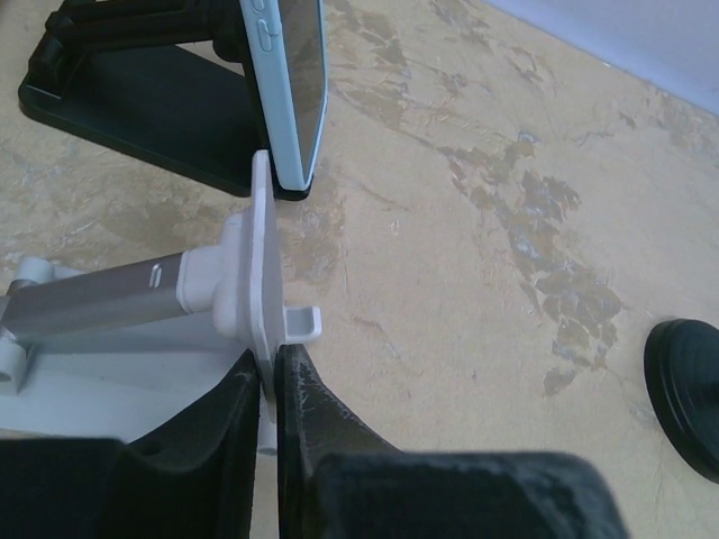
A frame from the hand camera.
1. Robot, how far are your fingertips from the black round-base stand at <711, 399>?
Approx. 33.2 cm.
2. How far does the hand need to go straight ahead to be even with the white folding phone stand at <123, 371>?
Approx. 1.1 cm.
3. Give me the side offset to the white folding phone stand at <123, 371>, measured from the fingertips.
5.8 cm left.
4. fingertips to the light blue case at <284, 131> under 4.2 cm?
No.
